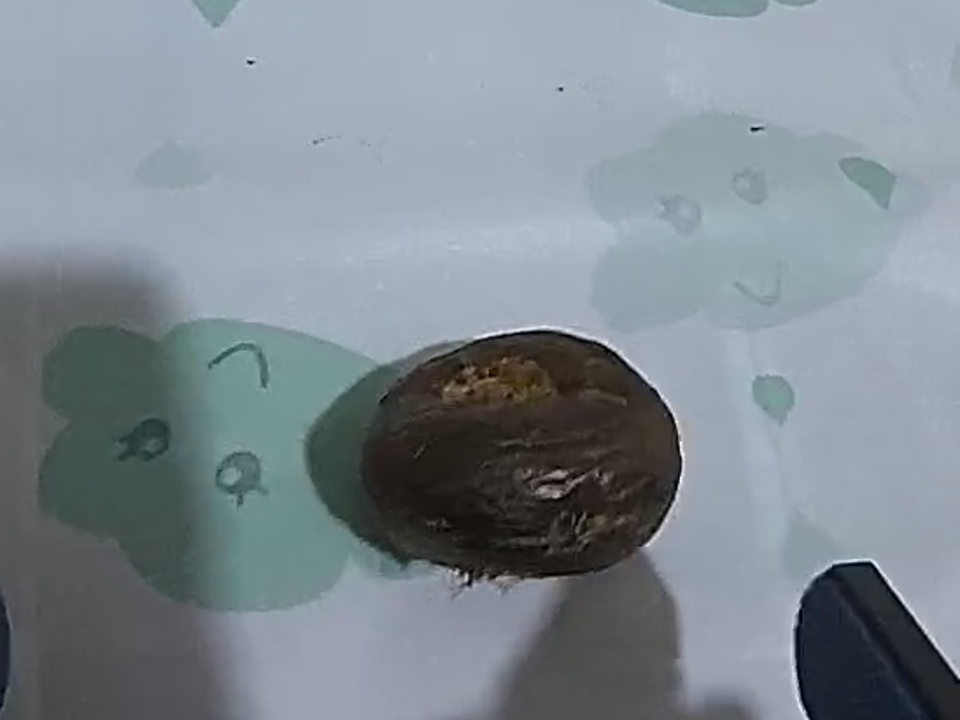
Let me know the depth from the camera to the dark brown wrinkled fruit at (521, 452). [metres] About 0.123 m
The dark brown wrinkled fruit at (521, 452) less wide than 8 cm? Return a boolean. True
